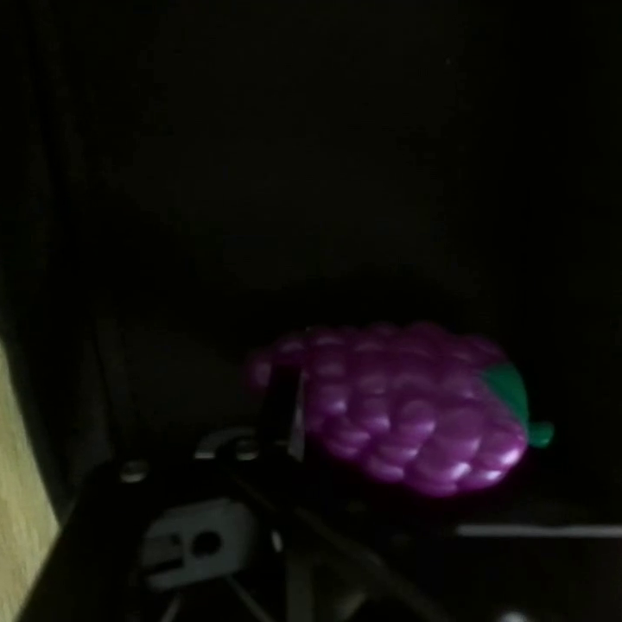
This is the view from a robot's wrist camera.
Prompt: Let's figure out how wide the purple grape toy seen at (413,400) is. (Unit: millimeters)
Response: 45 mm

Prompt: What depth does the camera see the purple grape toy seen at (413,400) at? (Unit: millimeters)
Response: 162 mm

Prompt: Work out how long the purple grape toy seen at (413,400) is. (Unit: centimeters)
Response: 9.2 cm

